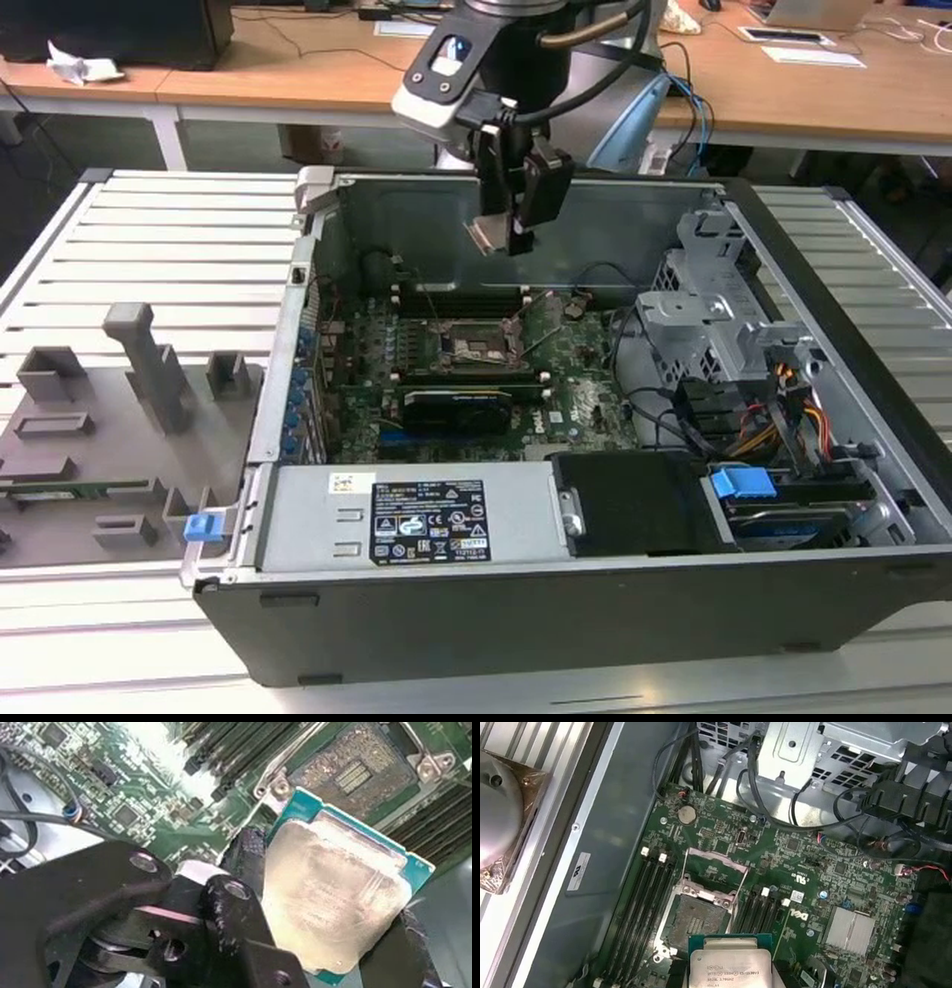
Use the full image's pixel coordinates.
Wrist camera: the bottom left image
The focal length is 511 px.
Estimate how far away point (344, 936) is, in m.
0.152
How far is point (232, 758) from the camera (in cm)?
29.1
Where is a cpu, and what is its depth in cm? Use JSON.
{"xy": [323, 885], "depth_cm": 14.2}
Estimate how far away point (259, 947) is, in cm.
9.2
